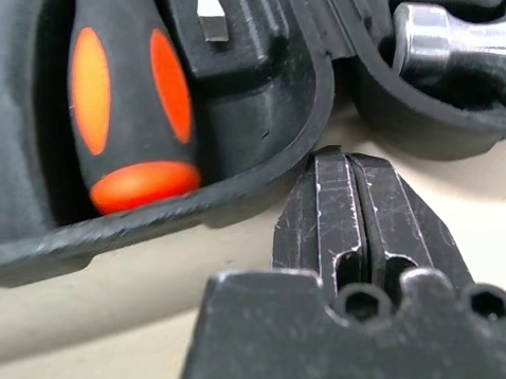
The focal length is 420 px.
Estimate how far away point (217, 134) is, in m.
0.116
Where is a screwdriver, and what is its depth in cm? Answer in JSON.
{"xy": [128, 91], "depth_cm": 9.4}
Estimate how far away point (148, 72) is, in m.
0.094
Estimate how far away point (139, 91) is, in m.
0.094
